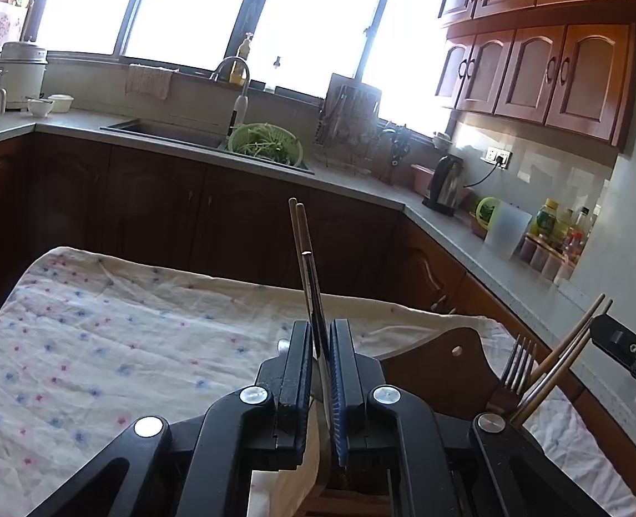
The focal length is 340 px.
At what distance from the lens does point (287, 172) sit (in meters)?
1.115

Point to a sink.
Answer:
(177, 134)

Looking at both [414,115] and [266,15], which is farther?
[414,115]

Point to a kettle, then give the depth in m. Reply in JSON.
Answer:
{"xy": [446, 181], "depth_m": 1.285}

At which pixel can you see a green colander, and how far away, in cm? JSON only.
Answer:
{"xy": [266, 145], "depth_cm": 130.5}

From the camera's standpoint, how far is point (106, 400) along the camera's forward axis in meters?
0.244

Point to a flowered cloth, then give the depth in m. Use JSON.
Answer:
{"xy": [99, 355], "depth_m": 0.283}

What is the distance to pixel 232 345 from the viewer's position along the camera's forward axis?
372mm

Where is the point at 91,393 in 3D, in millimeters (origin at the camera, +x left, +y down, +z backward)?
(202, 124, -241)

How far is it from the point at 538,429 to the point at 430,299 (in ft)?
2.088

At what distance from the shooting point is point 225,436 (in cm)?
6.4

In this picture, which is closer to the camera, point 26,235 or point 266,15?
point 26,235

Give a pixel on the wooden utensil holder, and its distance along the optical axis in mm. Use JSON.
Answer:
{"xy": [326, 512], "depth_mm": 140}

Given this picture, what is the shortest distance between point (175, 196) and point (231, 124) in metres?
0.507

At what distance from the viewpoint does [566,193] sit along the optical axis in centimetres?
106.1

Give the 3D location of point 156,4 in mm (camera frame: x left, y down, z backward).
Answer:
(873, -1354, -1309)

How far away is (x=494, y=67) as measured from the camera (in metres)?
1.160

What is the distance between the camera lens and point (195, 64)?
4.961 ft

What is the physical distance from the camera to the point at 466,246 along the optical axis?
0.934 meters

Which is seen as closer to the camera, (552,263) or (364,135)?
(552,263)

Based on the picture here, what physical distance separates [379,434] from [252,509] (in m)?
0.212

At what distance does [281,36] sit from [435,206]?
117.3cm

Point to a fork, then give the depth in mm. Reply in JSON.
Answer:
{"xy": [518, 369], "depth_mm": 197}
